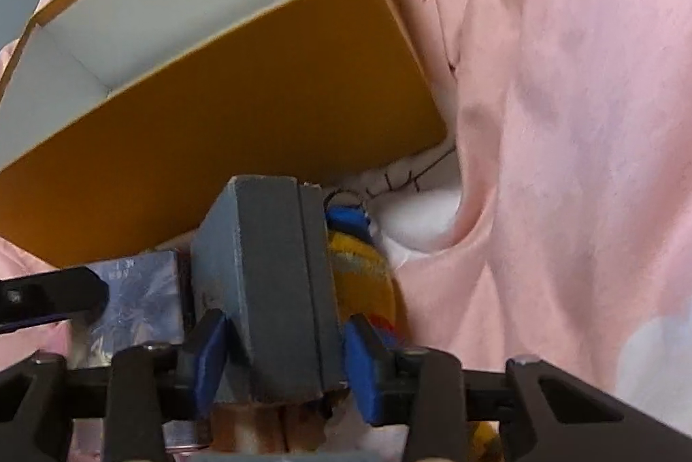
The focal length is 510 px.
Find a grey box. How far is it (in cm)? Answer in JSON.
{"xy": [273, 285], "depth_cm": 13.7}
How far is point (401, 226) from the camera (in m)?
0.255
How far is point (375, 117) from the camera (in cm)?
24.0
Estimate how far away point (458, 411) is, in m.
0.072
